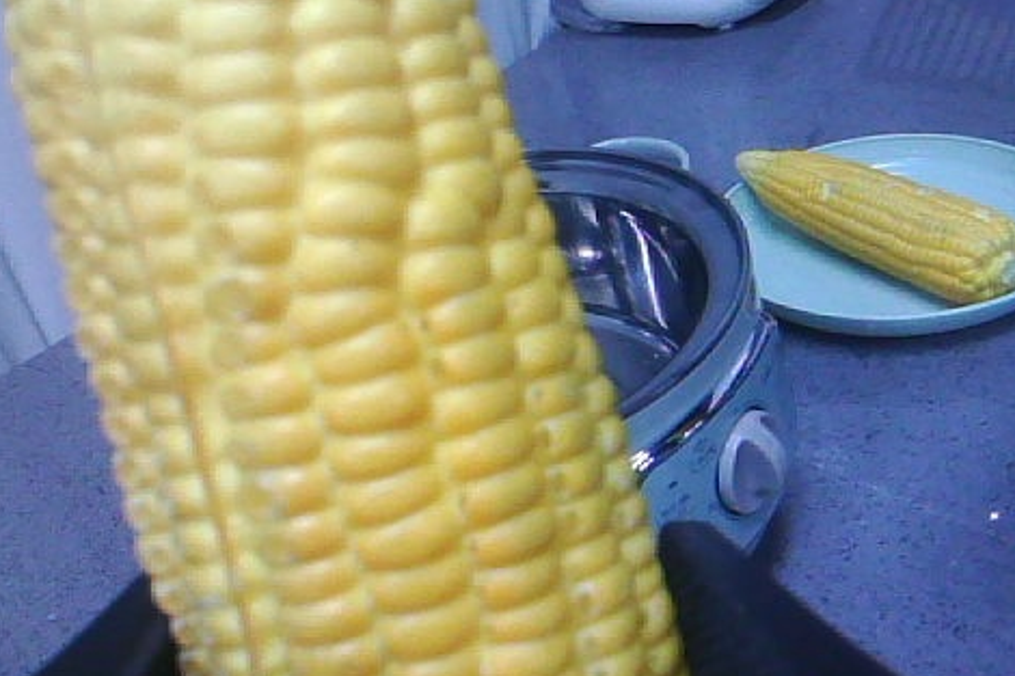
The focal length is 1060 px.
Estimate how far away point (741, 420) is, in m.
0.393
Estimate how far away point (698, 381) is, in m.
0.385
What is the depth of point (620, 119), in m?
0.843
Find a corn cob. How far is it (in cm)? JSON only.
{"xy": [387, 508], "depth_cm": 8.5}
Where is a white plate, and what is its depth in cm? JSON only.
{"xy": [810, 281], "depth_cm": 60.0}
